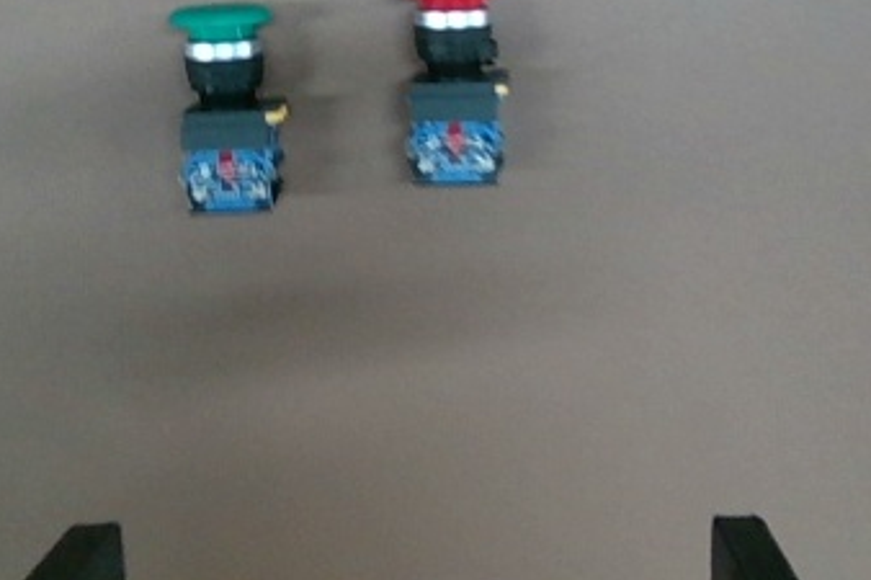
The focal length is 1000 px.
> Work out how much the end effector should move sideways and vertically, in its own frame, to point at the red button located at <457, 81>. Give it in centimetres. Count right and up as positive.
(0.2, 7.0)
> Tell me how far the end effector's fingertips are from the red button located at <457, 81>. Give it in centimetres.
23.4
